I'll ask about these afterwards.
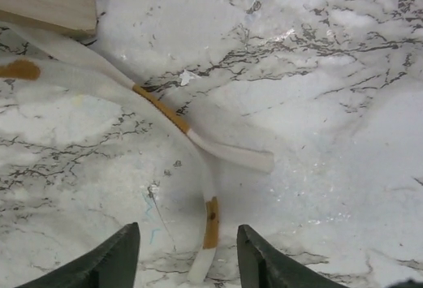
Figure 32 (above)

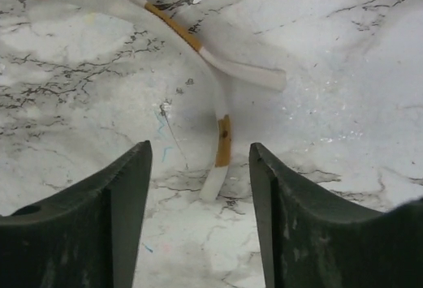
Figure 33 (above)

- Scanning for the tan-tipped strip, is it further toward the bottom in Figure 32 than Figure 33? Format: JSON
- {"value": "yes"}
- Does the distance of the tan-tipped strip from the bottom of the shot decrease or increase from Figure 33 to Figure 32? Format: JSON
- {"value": "decrease"}
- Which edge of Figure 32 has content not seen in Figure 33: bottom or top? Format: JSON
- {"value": "top"}
